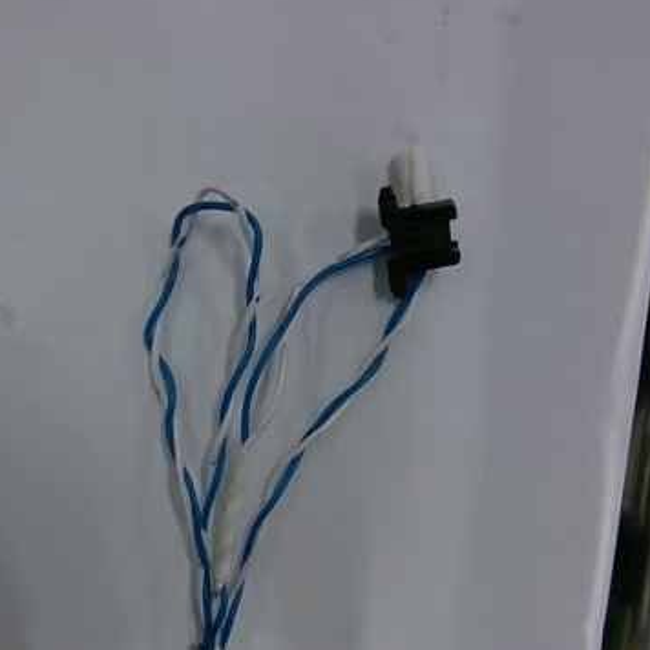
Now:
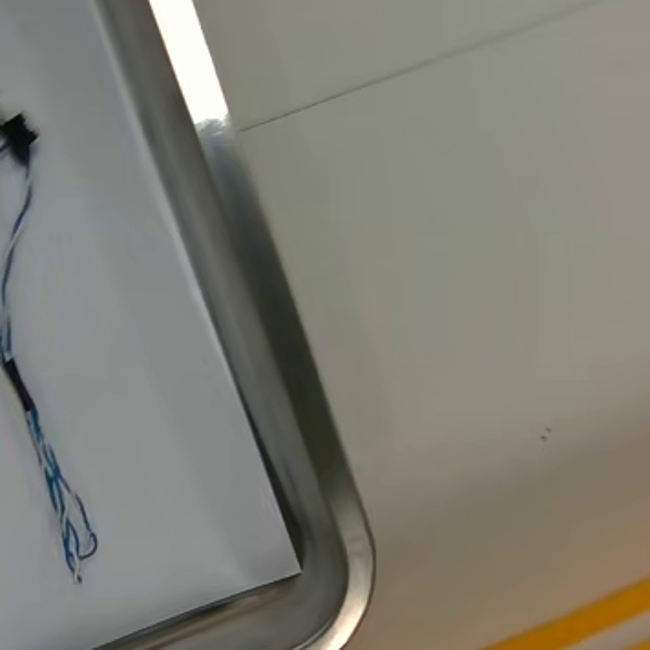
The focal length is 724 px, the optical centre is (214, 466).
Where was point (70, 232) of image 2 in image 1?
[423, 456]
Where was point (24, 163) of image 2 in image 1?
[399, 296]
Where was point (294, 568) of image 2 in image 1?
out of view
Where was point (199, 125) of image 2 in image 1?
out of view
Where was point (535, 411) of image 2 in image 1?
out of view
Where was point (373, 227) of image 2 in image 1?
out of view
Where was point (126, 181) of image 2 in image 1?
[567, 399]
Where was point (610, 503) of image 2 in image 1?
out of view
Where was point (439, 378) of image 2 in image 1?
out of view
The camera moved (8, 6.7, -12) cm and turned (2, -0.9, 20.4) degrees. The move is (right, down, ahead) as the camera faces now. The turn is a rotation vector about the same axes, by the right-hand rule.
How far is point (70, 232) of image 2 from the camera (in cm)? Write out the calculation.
Same point in image 1: (423, 456)
Lens distortion: small
With the camera's turn undone = (423, 456) rotated by (-2, 0.9, -20.4) degrees = (423, 406)
Shift in x = 423 - 70 = 353 px
Pixels from centre = 423 - 214 = 209 px
Depth = (focal length · move right - pixels from centre · move ahead) / shift = (724 · 8 - 209 · (-12)) / 353 = (5792 - (-2508)) / 353 = 8300 / 353 = 23.5 cm
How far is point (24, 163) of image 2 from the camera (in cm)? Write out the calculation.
Same point in image 1: (399, 296)
Lens distortion: small
With the camera's turn undone = (399, 296) rotated by (-2, 0.9, -20.4) degrees = (343, 266)
Shift in x = 343 - 24 = 319 px
Pixels from centre = 343 - 214 = 129 px
Depth = (focal length · move right - pixels from centre · move ahead) / shift = (724 · 8 - 129 · (-12)) / 319 = (5792 - (-1548)) / 319 = 7340 / 319 = 23.0 cm
